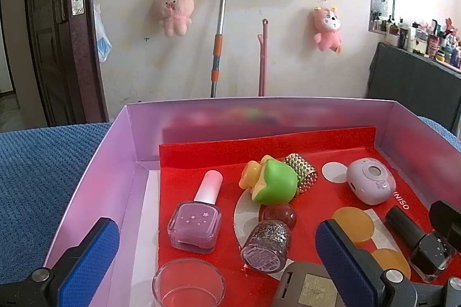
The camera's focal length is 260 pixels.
Operator: The lilac nail polish bottle: how wide?
(a) 33mm
(b) 51mm
Robot: a
Operator: how far away is the lilac nail polish bottle near (193,226) from the studded gold cylinder near (306,172)
(a) 53mm
(b) 230mm
(c) 111mm
Robot: c
Operator: I want to know how far the lilac nail polish bottle is from the camera.
(a) 174mm
(b) 279mm
(c) 108mm
Robot: a
